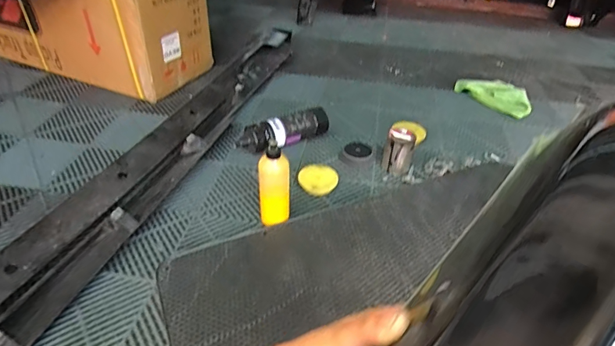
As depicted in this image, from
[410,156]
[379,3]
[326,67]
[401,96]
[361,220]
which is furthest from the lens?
[379,3]

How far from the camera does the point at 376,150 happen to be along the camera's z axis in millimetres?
1163

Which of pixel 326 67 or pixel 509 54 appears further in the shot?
pixel 509 54

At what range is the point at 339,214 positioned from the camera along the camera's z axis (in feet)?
3.15

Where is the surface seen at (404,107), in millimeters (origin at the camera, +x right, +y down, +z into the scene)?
(320, -216, 1374)

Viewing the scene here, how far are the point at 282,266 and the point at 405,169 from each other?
0.45 m

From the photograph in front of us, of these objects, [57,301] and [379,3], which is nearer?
[57,301]

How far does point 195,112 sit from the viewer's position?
4.016 ft

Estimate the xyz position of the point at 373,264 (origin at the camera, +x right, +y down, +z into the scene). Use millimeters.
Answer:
(134, 186, 847)

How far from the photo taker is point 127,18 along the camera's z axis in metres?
1.21

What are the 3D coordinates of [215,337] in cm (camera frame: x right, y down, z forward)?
(-15.7, 28.2, 71.5)

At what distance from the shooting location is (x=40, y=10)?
121.3 cm

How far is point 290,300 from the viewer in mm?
783

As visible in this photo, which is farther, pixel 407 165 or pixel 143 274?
pixel 407 165

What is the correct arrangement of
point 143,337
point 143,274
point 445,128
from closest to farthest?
point 143,337 → point 143,274 → point 445,128

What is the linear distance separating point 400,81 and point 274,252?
3.108ft

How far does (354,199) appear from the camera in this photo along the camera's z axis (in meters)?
1.01

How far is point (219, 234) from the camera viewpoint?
0.92 m

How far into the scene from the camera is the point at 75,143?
4.253 feet

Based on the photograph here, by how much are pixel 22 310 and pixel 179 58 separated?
0.97 meters

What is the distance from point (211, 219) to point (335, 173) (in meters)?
0.32

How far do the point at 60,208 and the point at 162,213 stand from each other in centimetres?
21.0

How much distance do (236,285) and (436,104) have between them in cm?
92.7
